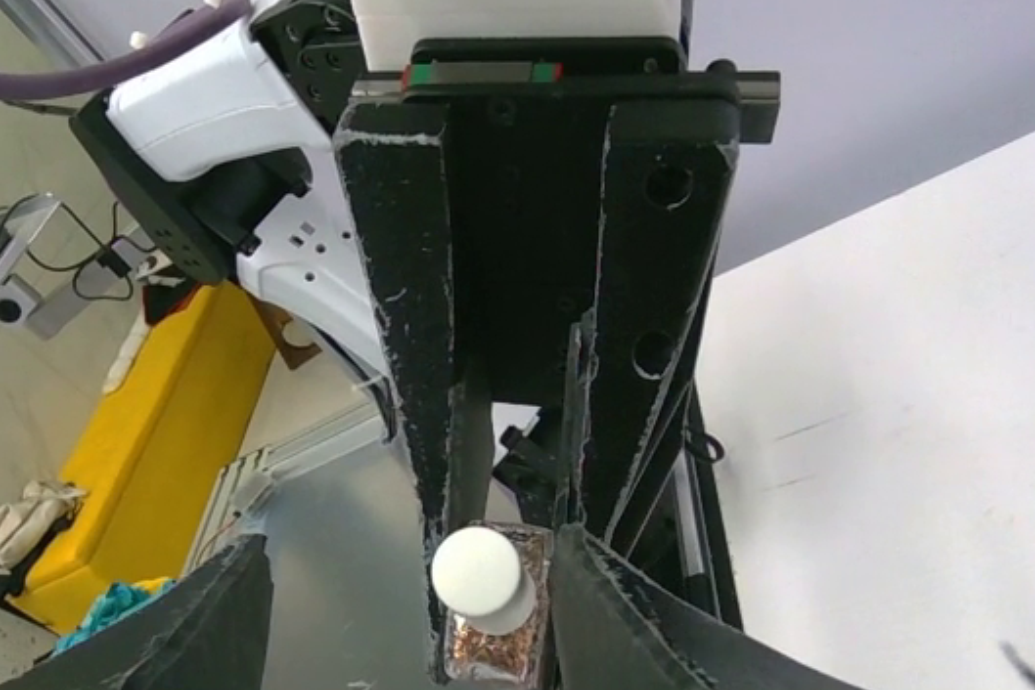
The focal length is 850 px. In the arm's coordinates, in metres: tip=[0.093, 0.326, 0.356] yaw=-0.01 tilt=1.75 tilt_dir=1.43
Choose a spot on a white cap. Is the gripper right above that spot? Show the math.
White cap: at (484, 585)
Spot straight below the gripper: (491, 623)
Gap right in the image ≈ 0.009 m
Gap up in the image ≈ -0.008 m (as if seen from straight overhead; perspective puts the point's pixel above the landing spot)
Image right, in the arm's axes = (cos(yaw), sin(yaw)) = (cos(-0.01), sin(-0.01)) = (1.000, -0.010)
Image up, in the arm's axes = (-sin(yaw), cos(yaw)) = (0.010, 1.000)
Move = gap right · image right + gap up · image up = 0.009 · (1.000, -0.010) + (-0.008) · (0.010, 1.000) = (0.009, -0.008) m
Goal = tip + move = (0.093, 0.326) + (0.009, -0.008) = (0.102, 0.318) m
Length of the move = √(0.009² + (-0.008)²) = 0.012 m
Lined up (within 0.02 m)? 0.012 < 0.02, so yes
